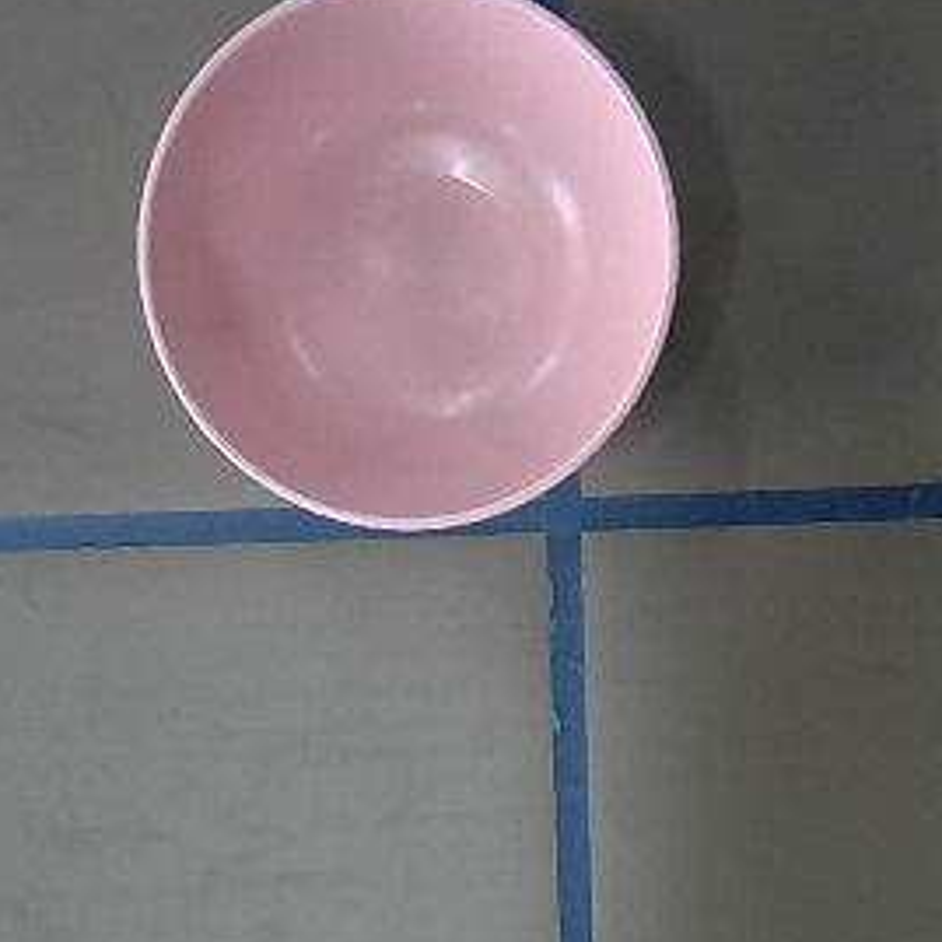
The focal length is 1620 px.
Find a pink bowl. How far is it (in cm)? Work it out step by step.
Pixel: (407, 215)
Edges: (141, 250), (674, 250)
Span in the image = 674 - 141 = 533 px
Physical span: about 13.3 cm
Depth = focal length * physical span / span in the image = 1620 * 13.3 / 533 = 40.4 cm
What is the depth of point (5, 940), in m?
0.49
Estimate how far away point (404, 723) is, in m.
0.47
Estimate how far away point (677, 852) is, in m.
0.47
